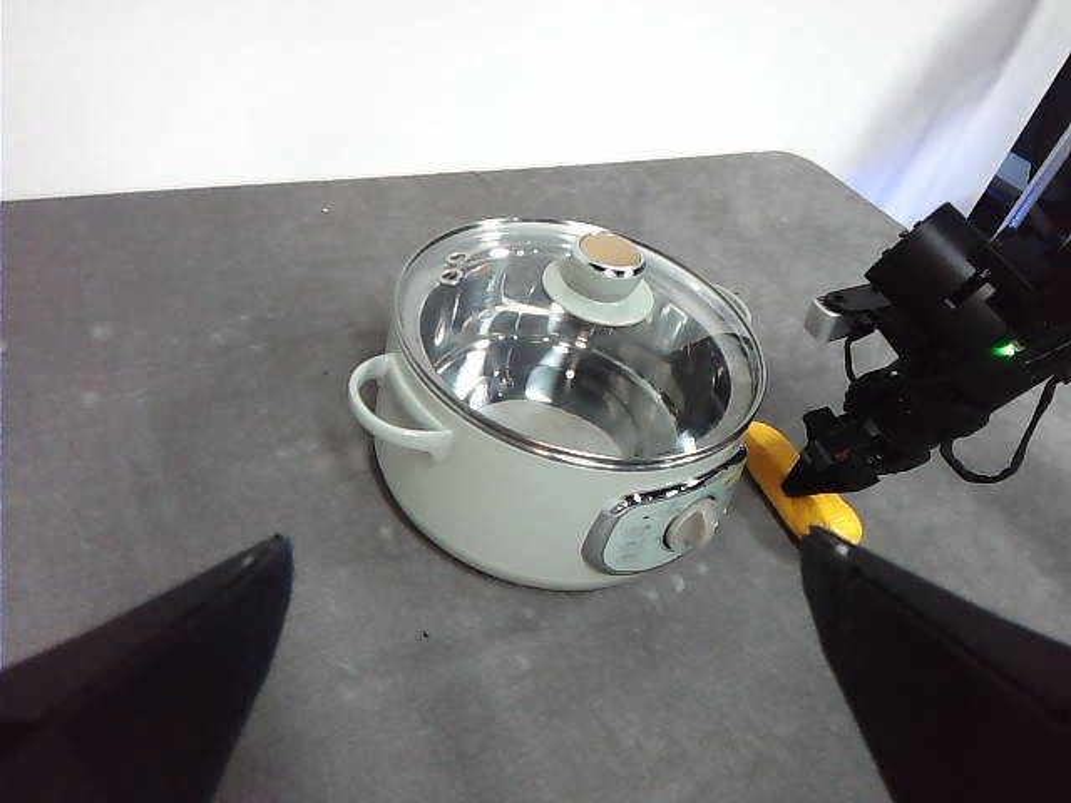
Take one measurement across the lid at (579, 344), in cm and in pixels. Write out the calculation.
Real size: about 23.2 cm
Edge pixels: (402, 278), (755, 410)
Apparent size = sqrt((755 - 402)^2 + (410 - 278)^2) = 377 px
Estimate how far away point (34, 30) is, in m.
0.59
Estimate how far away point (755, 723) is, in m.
0.46
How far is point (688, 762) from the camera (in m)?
0.43
